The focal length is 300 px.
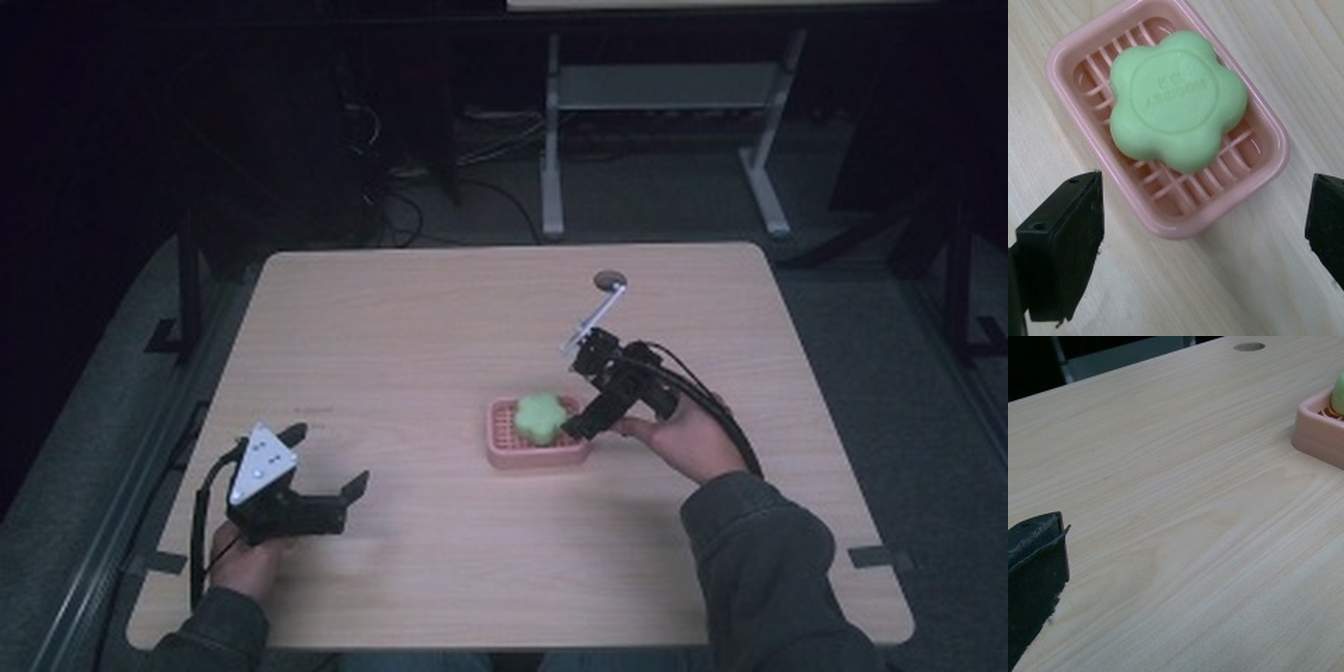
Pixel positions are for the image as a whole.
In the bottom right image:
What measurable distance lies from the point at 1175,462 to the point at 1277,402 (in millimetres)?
149

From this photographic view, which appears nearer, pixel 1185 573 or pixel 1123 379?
pixel 1185 573

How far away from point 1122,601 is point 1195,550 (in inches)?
2.08

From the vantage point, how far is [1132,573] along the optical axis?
18.4cm

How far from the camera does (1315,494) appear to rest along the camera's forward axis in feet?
0.71

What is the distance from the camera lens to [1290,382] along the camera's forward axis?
0.36m

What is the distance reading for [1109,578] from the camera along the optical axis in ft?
0.60

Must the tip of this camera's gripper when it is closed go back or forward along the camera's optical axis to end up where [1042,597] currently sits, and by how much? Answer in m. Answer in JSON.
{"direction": "back", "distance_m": 0.038}

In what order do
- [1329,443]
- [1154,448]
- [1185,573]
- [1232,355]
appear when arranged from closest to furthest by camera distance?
[1185,573]
[1329,443]
[1154,448]
[1232,355]

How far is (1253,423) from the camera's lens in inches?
11.78

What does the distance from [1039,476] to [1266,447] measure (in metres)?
0.20

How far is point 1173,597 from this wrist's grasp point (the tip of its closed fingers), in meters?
0.07

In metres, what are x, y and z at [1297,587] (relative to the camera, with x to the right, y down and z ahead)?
(0.067, 0.046, 0.164)

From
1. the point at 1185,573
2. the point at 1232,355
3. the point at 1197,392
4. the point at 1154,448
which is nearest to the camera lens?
the point at 1185,573

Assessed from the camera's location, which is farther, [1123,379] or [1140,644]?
[1123,379]

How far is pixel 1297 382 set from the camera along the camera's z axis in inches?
14.26

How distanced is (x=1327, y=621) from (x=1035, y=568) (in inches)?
5.53

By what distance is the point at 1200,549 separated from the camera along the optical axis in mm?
191

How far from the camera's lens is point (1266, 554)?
0.18 meters

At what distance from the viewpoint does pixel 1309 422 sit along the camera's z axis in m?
0.24

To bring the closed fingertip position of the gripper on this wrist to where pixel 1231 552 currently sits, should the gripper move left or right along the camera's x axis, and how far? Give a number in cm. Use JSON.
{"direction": "right", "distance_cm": 2.0}

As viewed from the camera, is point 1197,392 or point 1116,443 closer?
point 1116,443

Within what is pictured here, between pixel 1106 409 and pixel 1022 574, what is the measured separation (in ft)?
1.06

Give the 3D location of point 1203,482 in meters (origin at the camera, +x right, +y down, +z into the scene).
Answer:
(0.022, -0.017, 0.240)

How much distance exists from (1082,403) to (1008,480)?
0.15 meters

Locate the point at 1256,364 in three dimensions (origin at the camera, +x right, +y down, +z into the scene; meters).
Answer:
(0.114, -0.196, 0.422)

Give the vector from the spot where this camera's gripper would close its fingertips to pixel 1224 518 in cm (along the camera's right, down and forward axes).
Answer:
(1.9, 0.4, 9.6)
